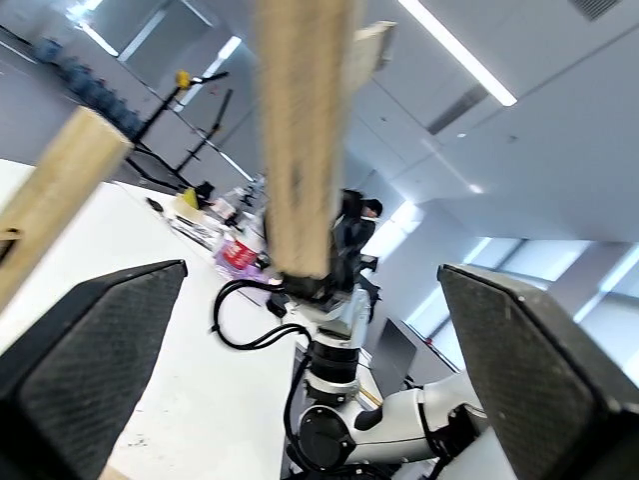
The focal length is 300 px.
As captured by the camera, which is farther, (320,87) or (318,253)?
(318,253)

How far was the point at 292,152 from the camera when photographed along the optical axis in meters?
0.140

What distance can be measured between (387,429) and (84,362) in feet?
1.322

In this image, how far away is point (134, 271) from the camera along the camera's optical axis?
7.6 cm

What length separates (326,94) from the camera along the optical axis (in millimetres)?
127

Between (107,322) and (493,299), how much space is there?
0.084m

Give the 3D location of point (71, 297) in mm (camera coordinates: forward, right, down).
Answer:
(61, -50, 8)

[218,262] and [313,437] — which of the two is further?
[218,262]

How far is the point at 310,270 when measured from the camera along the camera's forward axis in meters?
0.177

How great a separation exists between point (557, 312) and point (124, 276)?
93mm

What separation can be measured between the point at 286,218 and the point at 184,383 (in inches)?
14.96

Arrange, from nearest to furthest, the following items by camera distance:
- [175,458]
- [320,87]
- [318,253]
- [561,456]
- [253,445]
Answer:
[561,456], [320,87], [318,253], [175,458], [253,445]

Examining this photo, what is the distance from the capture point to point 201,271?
79.3 centimetres

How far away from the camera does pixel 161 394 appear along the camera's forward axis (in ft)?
1.266

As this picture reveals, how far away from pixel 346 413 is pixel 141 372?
0.375m

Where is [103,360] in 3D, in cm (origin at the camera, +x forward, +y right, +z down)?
(6.0, -4.3, 2.1)

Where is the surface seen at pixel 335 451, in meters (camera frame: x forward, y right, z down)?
(0.374, 0.020, 0.241)

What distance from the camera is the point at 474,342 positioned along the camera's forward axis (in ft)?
0.260

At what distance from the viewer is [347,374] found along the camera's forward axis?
15.31 inches

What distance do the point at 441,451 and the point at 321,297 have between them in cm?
25.0

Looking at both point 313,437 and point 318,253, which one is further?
point 313,437

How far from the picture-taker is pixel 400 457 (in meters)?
0.371

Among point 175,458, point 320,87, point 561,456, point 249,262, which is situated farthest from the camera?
point 249,262
